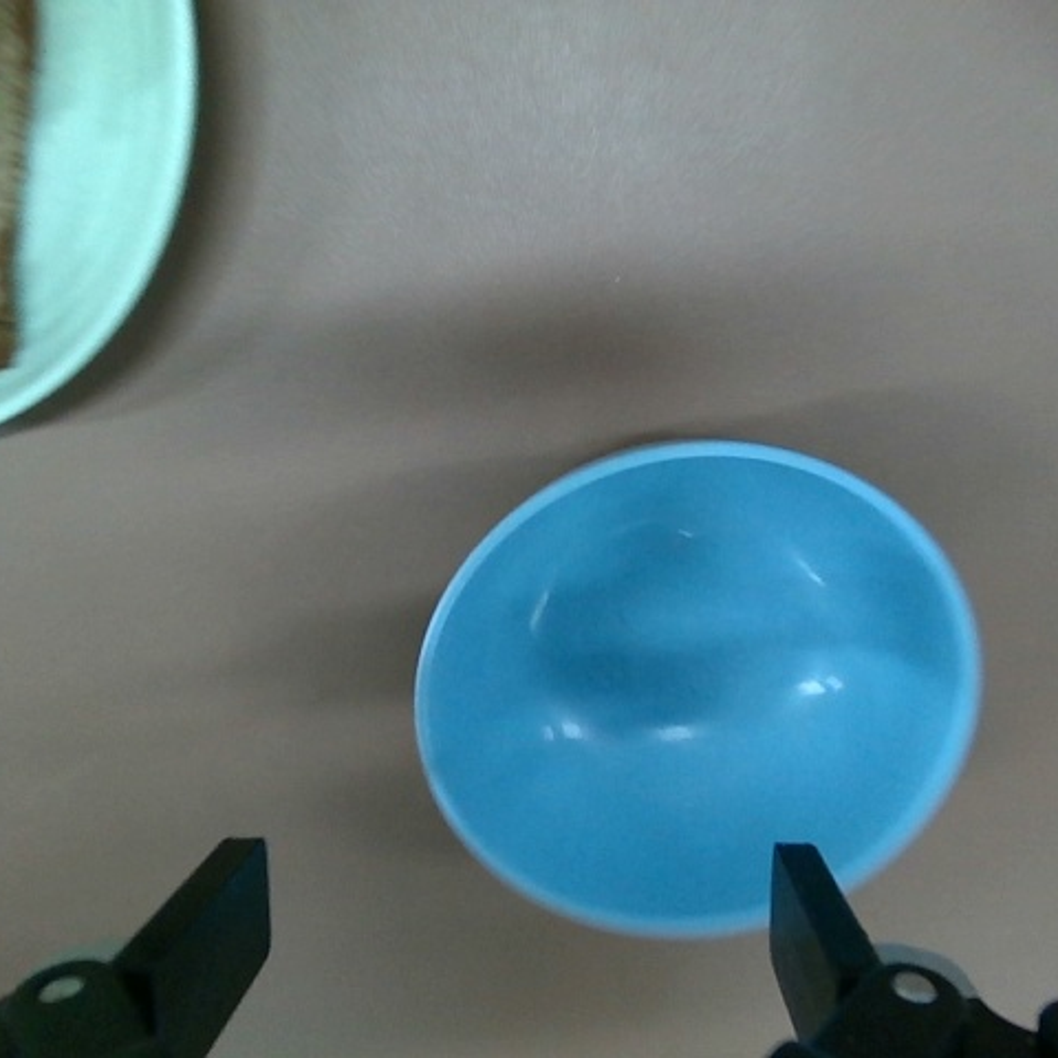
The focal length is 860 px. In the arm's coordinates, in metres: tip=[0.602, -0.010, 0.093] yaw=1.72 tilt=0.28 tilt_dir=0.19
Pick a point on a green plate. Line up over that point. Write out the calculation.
Green plate: at (117, 60)
Spot straight below the gripper: (536, 654)
Gap right in the picture ≈ -0.090 m
Gap up in the picture ≈ 0.152 m
Picture right, in the arm's axes = (cos(yaw), sin(yaw)) = (cos(1.72), sin(1.72)) = (-0.149, 0.989)
Picture up, in the arm's axes = (-sin(yaw), cos(yaw)) = (-0.989, -0.149)
Move = gap right × picture right + gap up × picture up = -0.090 × (-0.149, 0.989) + 0.152 × (-0.989, -0.149) = (-0.137, -0.112) m
Target = tip + move = (0.602, -0.010) + (-0.137, -0.112) = (0.465, -0.122) m
Distance to move = √((-0.137)² + (-0.112)²) = 0.177 m
Lined up before the move (within 0.02 m)? 0.177 ≥ 0.02, so no
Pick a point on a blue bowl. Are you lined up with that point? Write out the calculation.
Blue bowl: at (699, 660)
Spot straight below the gripper: (536, 654)
Gap right in the picture ≈ 0.047 m
Gap up in the picture ≈ -0.004 m
Picture right, in the arm's axes = (cos(yaw), sin(yaw)) = (cos(1.72), sin(1.72)) = (-0.149, 0.989)
Picture up, in the arm's axes = (-sin(yaw), cos(yaw)) = (-0.989, -0.149)
Move = gap right × picture right + gap up × picture up = 0.047 × (-0.149, 0.989) + (-0.004) × (-0.989, -0.149) = (-0.003, 0.047) m
Target = tip + move = (0.602, -0.010) + (-0.003, 0.047) = (0.599, 0.037) m
Distance to move = √((-0.003)² + 0.047²) = 0.047 m
Lined up (within 0.02 m)? 0.047 ≥ 0.02, so no
